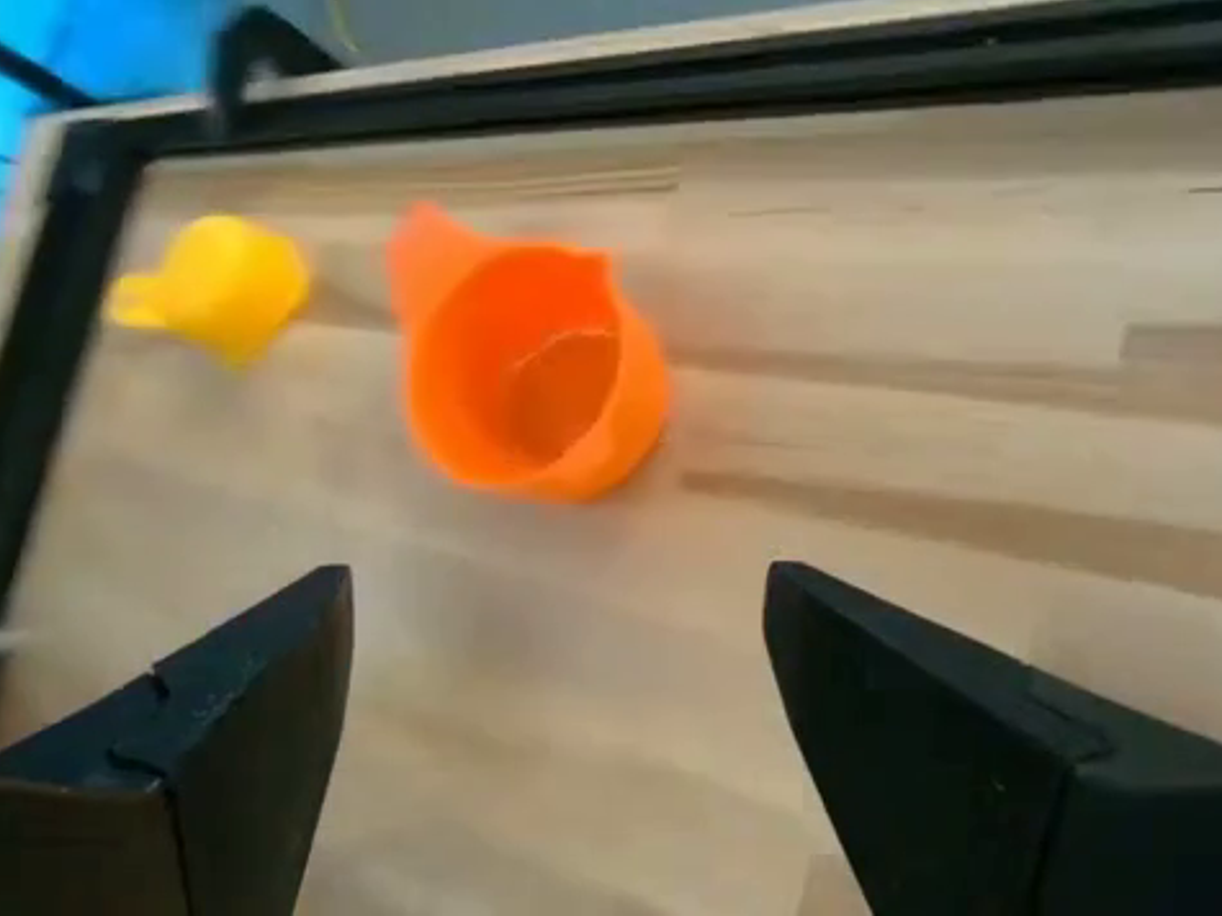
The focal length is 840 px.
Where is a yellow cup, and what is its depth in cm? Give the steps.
Location: (225, 294)
Endpoints: (193, 340), (238, 217)
Apparent size = sqrt((238 - 193)^2 + (340 - 217)^2) = 131 px
Real size: about 6.4 cm
Depth = focal length * real size / apparent size = 840 * 6.4 / 131 = 41.0 cm
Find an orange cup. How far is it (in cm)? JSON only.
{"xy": [533, 353], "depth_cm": 32.9}
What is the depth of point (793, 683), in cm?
9.8
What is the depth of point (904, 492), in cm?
25.2
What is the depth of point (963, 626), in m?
0.236
